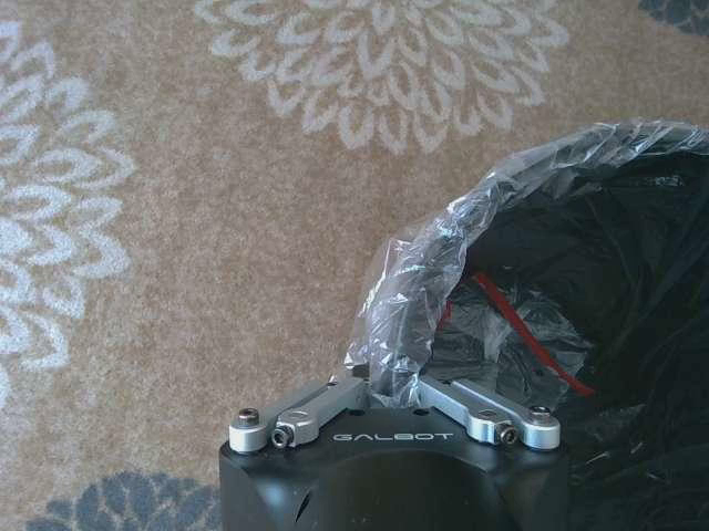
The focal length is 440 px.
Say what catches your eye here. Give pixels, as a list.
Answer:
- clear bag [443, 266]

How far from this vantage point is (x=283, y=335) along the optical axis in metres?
0.42

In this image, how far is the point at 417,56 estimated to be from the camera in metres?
0.50

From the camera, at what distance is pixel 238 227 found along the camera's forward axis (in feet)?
1.41

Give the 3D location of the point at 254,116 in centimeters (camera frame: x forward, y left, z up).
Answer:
(45.6, 10.6, 16.3)

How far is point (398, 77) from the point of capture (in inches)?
19.37

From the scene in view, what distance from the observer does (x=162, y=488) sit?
0.37m

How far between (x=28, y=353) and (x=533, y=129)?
1.834 ft

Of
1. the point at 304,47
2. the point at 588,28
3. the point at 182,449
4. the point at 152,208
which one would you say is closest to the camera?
the point at 182,449

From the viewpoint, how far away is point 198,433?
0.39m

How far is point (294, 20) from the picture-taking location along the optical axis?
48.7cm

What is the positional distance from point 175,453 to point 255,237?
8.23 inches

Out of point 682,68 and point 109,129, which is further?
point 682,68

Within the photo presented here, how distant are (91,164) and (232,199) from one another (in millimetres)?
139

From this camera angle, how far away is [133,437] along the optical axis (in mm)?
380

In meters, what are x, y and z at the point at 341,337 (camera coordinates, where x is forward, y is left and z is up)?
(0.427, 0.013, -0.065)

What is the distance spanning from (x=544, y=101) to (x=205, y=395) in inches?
19.30

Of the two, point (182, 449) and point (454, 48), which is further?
point (454, 48)
